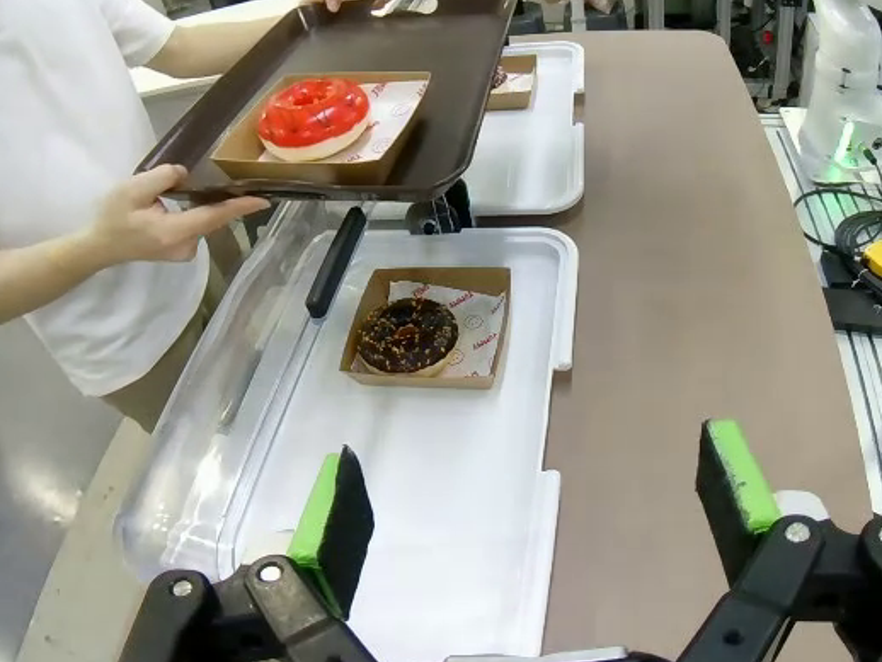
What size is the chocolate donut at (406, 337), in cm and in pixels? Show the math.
True size ≈ 9.2 cm
Edges: (358, 334), (457, 338)
Size in the image = √((457 − 358)² + (338 − 334)²) = 99 px
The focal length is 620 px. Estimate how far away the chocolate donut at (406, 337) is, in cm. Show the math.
Depth = focal length × true size ÷ size in the image = 620 × 9.2 ÷ 99 = 57.6 cm
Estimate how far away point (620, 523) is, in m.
0.429
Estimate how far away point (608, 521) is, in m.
0.431
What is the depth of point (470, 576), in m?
0.411
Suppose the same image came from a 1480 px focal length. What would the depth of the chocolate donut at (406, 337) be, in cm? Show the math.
Depth = focal length × true size ÷ size in the image = 1480 × 9.2 ÷ 99 = 137.5 cm
